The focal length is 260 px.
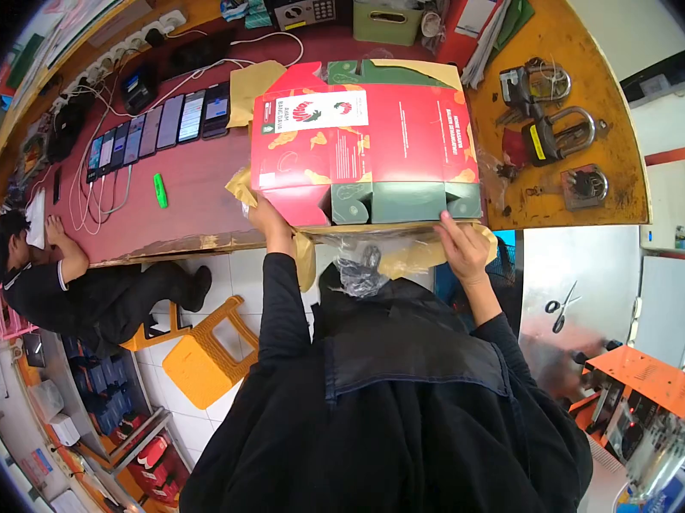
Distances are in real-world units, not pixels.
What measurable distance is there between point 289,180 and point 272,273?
15.6cm

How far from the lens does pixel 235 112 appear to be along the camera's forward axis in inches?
20.99

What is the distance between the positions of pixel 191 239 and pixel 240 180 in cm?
22.9

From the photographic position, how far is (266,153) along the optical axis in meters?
0.369

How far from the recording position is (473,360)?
217 millimetres

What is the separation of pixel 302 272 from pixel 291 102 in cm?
31.3

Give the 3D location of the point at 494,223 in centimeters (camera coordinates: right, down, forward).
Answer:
(34.2, -7.8, 52.3)

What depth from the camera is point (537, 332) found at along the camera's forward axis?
0.498 m

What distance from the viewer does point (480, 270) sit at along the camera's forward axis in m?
0.374

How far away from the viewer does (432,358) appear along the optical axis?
0.218 m

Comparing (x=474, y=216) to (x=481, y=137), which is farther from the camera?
(x=481, y=137)

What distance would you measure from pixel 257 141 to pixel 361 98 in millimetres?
174

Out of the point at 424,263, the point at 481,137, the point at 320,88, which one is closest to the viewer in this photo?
the point at 320,88

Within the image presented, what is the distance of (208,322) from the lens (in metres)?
1.013

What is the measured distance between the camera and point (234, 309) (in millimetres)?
1235

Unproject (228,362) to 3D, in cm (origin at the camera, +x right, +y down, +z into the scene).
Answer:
(-46.8, 42.8, 93.7)

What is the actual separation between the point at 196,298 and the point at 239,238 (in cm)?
106.1

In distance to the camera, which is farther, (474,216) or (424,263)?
(424,263)

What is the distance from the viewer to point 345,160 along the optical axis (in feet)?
1.202

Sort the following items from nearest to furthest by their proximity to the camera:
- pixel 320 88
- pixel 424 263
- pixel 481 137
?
pixel 320 88 < pixel 424 263 < pixel 481 137

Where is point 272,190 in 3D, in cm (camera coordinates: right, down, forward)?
(-10.4, -9.8, 37.2)

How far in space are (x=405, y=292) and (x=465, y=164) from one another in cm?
34.0

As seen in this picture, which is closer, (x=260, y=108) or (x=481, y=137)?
(x=260, y=108)
